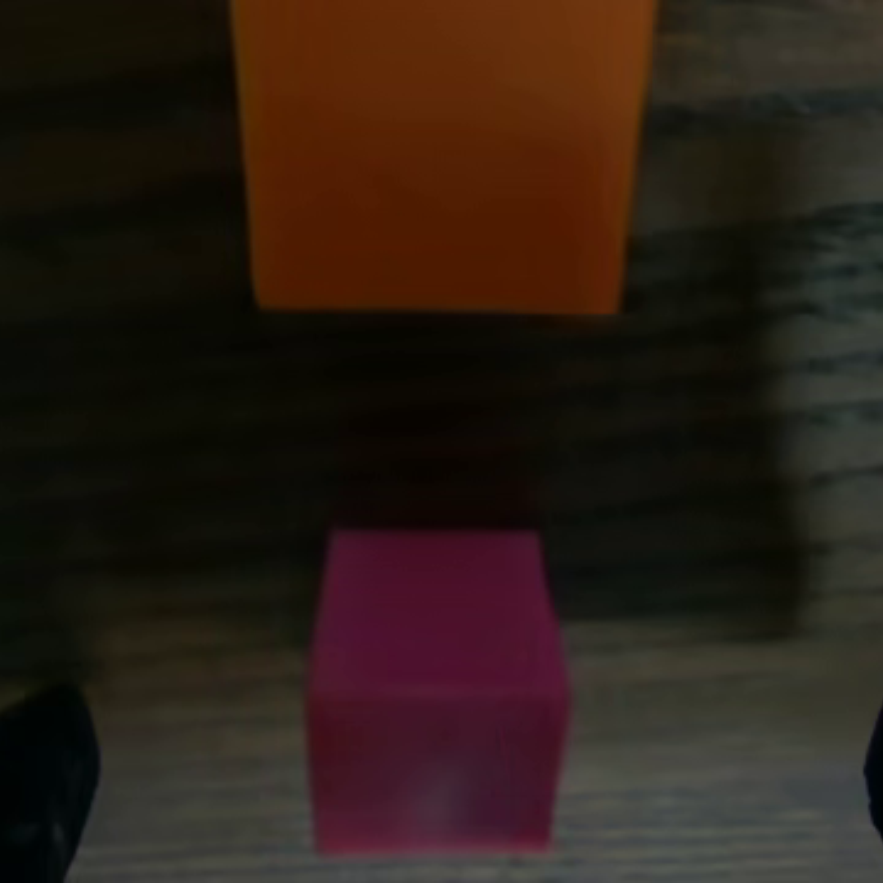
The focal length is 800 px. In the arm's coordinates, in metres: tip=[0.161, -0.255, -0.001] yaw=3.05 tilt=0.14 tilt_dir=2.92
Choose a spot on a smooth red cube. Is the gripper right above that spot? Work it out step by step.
Smooth red cube: at (437, 661)
Going straight down, the gripper lands at: (480, 737)
Error right in the image ≈ -0.004 m
Error up in the image ≈ 0.020 m
Image right, in the arm's axes = (cos(yaw), sin(yaw)) = (cos(3.05), sin(3.05)) = (-0.996, 0.091)
Image up, in the arm's axes = (-sin(yaw), cos(yaw)) = (-0.091, -0.996)
Move = error right × image right + error up × image up = -0.004 × (-0.996, 0.091) + 0.020 × (-0.091, -0.996) = (0.002, -0.020) m
Goal = tip + move = (0.161, -0.255) + (0.002, -0.020) = (0.163, -0.275) m
Length of the move = √(0.002² + (-0.020)²) = 0.02010 m
Lined up (within 0.02 m)? 0.02010 ≥ 0.02, so no
